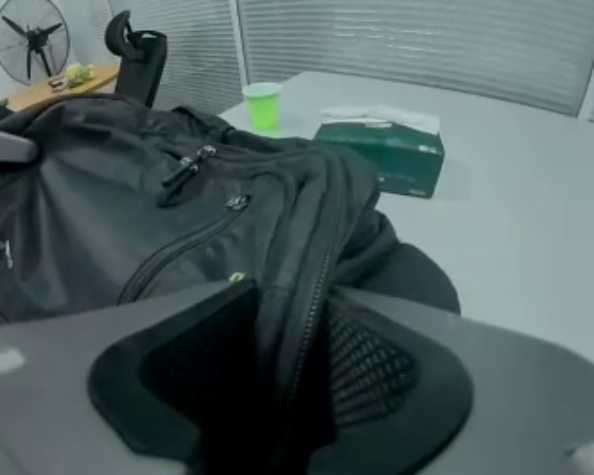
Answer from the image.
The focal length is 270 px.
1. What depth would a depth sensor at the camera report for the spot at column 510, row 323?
0.214m
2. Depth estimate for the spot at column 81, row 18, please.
1.217m
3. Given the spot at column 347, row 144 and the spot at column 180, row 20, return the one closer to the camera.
the spot at column 347, row 144
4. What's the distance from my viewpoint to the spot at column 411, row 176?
0.306m
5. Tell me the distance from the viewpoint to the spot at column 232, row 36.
0.788m
